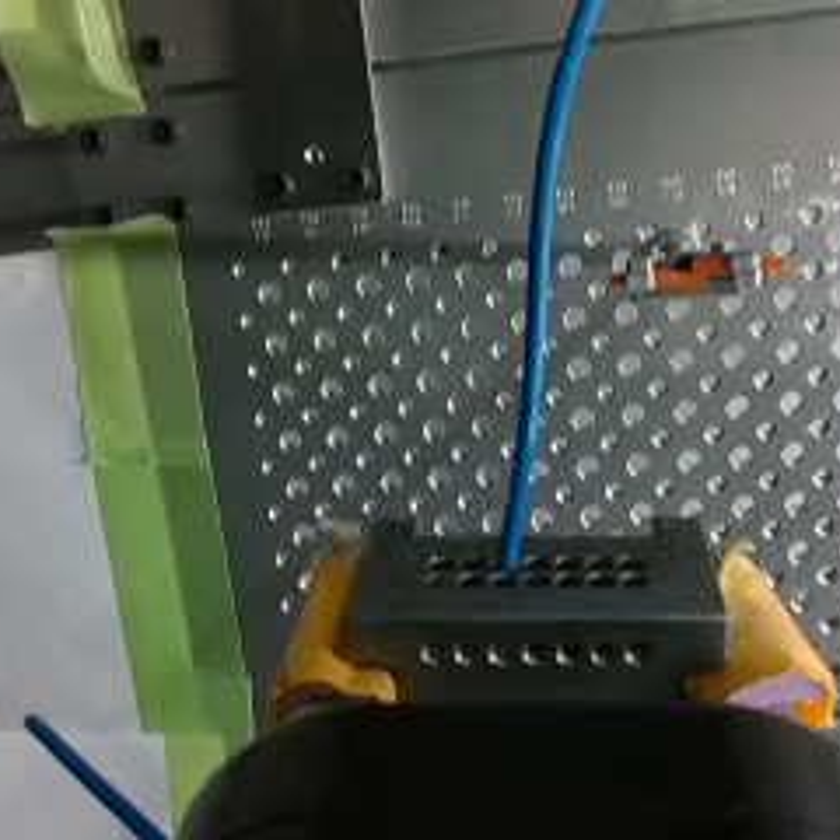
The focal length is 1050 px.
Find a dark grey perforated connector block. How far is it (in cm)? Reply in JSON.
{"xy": [544, 586], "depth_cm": 12.1}
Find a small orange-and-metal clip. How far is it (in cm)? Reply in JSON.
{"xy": [691, 271], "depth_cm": 24.6}
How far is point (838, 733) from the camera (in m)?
0.43
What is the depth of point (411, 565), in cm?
12.4
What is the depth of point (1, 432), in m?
0.44
